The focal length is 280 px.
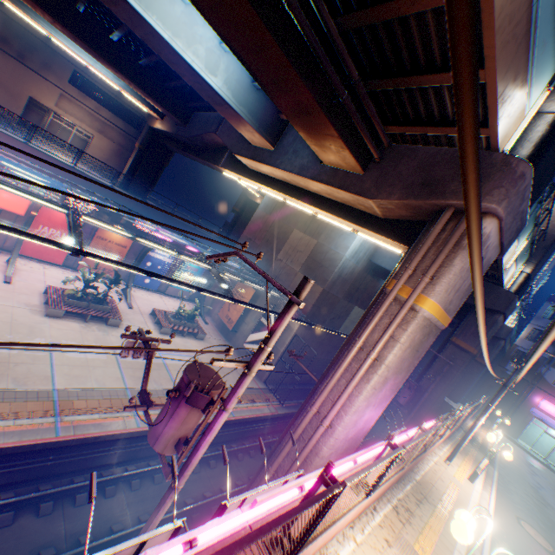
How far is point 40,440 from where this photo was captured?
382 inches

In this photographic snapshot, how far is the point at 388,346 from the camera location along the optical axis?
8.25 metres

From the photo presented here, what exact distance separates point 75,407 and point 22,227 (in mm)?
13997

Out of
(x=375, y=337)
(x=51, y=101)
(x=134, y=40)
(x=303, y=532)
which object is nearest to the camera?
(x=303, y=532)

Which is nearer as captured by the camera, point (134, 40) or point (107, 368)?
point (107, 368)

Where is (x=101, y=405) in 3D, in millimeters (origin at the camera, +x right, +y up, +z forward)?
(-7787, -5672, 12305)

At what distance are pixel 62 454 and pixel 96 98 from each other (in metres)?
39.3

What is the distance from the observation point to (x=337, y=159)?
10086mm

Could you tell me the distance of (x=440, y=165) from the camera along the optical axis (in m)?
8.20

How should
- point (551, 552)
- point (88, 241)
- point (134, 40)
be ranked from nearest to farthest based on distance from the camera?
point (551, 552)
point (134, 40)
point (88, 241)

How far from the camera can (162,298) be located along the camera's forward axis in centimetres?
2606

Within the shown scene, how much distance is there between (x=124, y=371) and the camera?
14891 mm

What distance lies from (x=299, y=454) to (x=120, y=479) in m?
7.83

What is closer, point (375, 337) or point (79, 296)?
point (375, 337)

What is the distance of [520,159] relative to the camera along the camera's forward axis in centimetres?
707

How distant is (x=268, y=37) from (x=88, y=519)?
1536 cm

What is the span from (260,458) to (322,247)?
15.3 meters

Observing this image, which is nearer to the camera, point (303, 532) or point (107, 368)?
point (303, 532)

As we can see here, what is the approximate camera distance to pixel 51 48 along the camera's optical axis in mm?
29188

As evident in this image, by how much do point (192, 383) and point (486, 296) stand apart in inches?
784

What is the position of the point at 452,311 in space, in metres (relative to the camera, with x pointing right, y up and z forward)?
(5.93, -1.16, 9.41)

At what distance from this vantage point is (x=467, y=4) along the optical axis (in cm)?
39

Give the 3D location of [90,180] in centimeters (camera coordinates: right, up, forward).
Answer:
(-249, 129, 370)
